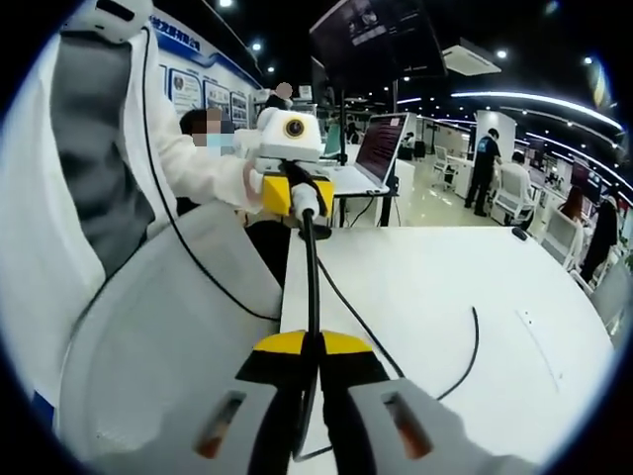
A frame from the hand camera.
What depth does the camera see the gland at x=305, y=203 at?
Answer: It's roughly 0.5 feet from the lens.
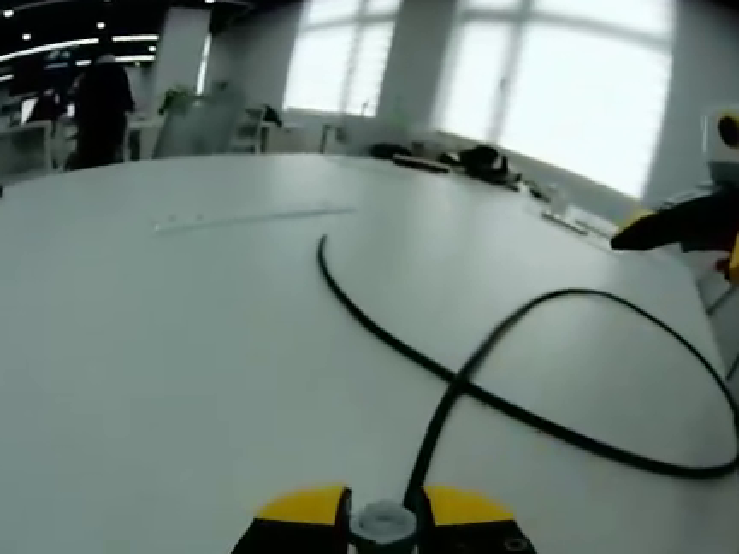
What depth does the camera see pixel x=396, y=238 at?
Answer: It's roughly 1.5 feet from the lens.
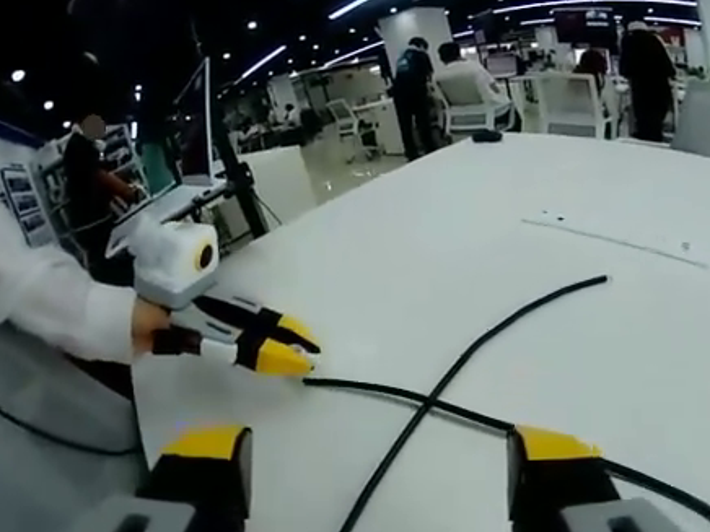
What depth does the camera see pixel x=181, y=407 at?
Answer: It's roughly 1.1 feet from the lens.
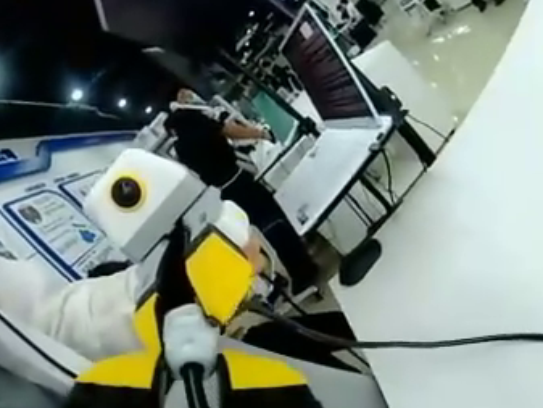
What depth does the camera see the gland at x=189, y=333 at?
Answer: It's roughly 0.4 feet from the lens.
